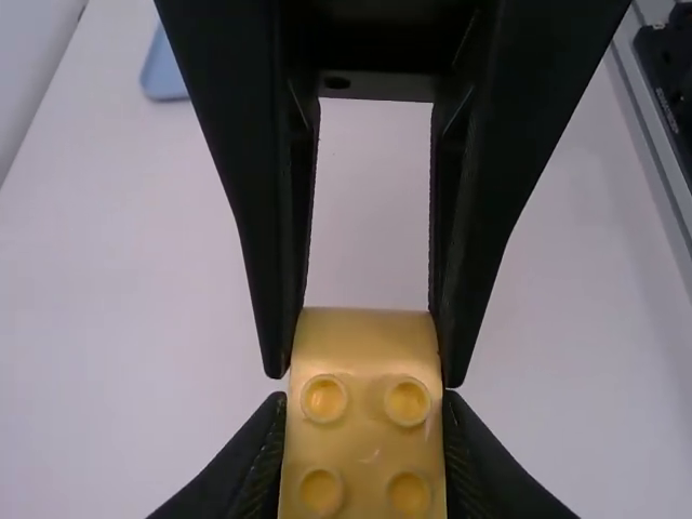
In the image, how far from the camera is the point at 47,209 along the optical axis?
44.5 centimetres

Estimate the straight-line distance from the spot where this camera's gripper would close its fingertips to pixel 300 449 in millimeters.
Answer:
18

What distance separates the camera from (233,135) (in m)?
0.068

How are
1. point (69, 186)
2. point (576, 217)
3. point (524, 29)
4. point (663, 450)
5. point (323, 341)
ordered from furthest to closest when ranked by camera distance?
point (69, 186) > point (576, 217) > point (663, 450) > point (323, 341) > point (524, 29)

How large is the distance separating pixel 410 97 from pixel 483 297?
0.224 feet

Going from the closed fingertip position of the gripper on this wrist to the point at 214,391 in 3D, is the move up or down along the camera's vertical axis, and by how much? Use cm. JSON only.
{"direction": "down", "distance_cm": 6.9}

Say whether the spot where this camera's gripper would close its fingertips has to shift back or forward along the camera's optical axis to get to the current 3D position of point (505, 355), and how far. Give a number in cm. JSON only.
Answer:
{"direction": "forward", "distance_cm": 23.0}

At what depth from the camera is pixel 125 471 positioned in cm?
31.7

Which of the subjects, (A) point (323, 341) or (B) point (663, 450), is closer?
(A) point (323, 341)

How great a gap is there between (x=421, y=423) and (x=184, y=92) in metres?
0.516

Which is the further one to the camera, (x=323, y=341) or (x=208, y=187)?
(x=208, y=187)

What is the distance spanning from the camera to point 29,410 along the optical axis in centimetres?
34.8

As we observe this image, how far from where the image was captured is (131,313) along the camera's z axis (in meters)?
0.378

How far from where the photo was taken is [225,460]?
64 mm

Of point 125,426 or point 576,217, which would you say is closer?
point 125,426

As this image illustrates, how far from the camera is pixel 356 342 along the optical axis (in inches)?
3.55

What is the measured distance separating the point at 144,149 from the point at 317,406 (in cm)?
47.3

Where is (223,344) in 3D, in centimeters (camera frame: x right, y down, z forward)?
(-11.1, 6.8, 35.4)

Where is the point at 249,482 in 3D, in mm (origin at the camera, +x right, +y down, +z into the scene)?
(-16, 32, 61)

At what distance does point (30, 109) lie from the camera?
1.721 ft

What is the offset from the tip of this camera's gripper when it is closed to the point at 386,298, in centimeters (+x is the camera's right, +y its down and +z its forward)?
(2.6, -0.5, 26.1)

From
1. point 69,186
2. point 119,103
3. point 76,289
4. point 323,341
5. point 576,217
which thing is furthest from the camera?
point 119,103

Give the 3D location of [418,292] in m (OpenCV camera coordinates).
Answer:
(0.053, 0.024, 0.355)

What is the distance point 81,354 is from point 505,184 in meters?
0.407

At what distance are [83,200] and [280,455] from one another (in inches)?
18.40

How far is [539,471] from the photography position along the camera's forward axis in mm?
287

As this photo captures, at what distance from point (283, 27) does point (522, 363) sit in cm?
31.1
